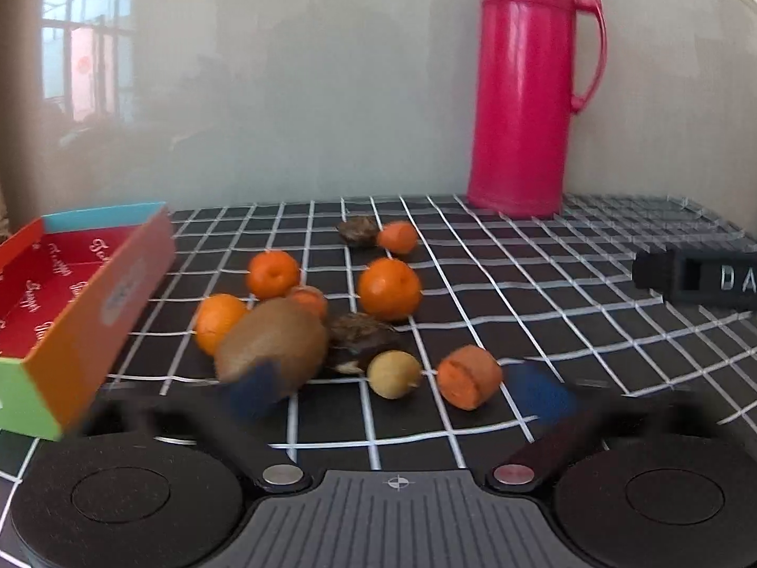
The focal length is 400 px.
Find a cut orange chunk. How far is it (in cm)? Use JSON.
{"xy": [469, 377], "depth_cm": 18.9}
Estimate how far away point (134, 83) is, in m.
0.427
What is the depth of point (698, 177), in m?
0.671
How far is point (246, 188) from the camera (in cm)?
52.9
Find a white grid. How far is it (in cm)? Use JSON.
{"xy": [505, 282], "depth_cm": 33.3}
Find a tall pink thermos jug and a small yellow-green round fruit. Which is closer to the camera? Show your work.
Tall pink thermos jug: at (531, 76), depth ≈ 42.6 cm
Small yellow-green round fruit: at (394, 373), depth ≈ 20.0 cm
Comparison: 20.0 < 42.6
Answer: small yellow-green round fruit
